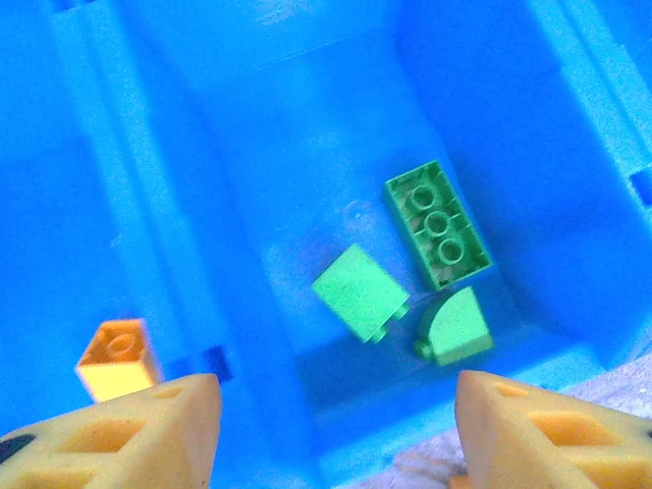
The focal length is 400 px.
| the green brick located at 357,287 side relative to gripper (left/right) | Right. |
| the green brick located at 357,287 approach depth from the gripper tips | 3.9 inches. |
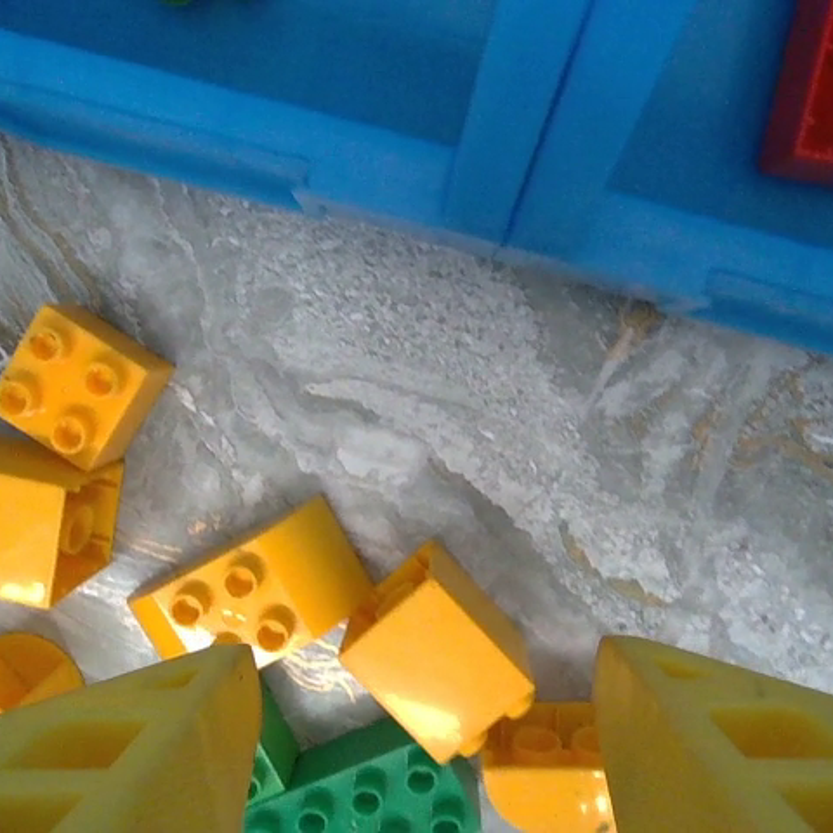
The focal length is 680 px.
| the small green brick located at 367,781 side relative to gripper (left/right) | Left. |
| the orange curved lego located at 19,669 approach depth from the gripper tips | 2.8 inches. |
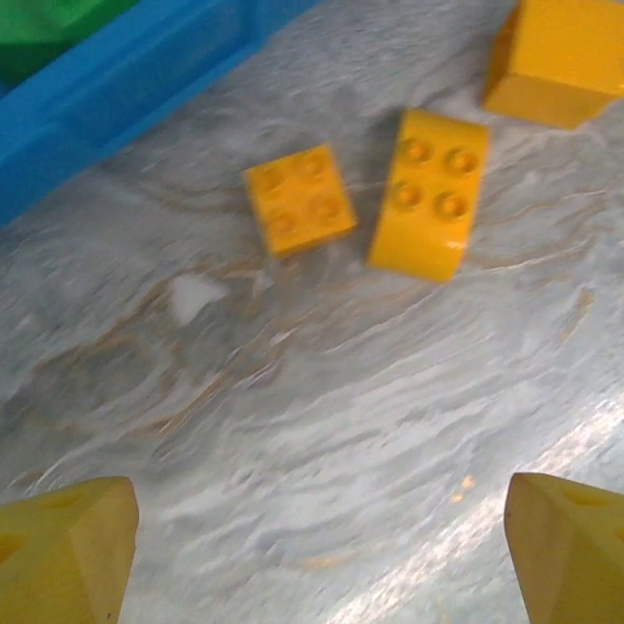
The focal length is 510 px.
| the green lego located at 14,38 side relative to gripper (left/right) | Left. |
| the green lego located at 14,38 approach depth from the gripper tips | 4.6 inches. |
